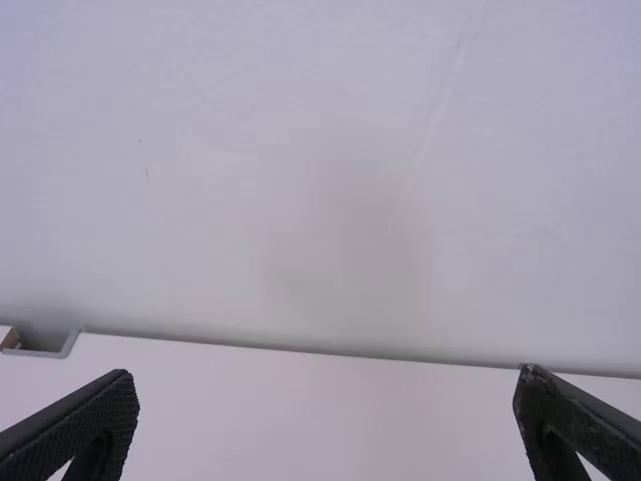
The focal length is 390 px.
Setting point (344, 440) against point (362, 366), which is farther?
point (362, 366)

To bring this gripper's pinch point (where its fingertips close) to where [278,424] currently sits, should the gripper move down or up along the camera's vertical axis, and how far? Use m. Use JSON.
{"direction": "down", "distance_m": 0.143}

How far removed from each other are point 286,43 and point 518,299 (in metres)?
0.34

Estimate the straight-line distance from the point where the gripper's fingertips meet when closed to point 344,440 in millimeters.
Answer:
334

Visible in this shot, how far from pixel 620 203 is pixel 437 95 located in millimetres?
199

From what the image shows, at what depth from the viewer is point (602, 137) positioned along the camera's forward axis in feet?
0.94

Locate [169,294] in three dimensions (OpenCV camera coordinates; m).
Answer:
(-0.157, 0.051, 0.406)

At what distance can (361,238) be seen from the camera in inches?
13.92

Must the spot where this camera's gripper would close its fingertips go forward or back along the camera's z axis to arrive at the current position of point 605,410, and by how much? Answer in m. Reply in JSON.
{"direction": "back", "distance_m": 0.026}

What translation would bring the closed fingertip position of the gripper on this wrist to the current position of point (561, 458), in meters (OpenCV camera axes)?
(0.049, 0.009, -0.014)

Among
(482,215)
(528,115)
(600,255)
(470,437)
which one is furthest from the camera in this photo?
(470,437)

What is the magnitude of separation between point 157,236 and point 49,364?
180 mm

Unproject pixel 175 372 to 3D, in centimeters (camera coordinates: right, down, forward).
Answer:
(-15.1, 13.2, 40.6)

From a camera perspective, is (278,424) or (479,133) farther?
(278,424)

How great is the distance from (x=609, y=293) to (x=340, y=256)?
0.959ft

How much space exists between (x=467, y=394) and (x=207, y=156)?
0.38 metres

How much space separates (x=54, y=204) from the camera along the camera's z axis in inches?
12.91

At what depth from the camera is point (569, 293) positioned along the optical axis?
40.9 centimetres

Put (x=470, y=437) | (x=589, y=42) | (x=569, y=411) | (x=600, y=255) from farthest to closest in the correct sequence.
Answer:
(x=470, y=437), (x=600, y=255), (x=589, y=42), (x=569, y=411)

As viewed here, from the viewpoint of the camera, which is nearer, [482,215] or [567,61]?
[567,61]

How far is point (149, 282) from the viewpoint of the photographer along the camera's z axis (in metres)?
0.39

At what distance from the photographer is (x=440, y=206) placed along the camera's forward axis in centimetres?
32.9

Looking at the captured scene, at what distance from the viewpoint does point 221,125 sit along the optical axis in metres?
0.28

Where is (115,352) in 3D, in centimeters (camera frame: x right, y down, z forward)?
(-21.6, 11.2, 40.9)

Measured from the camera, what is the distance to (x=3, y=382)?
36.6 centimetres

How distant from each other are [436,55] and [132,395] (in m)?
0.25

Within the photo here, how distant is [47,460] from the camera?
0.217ft
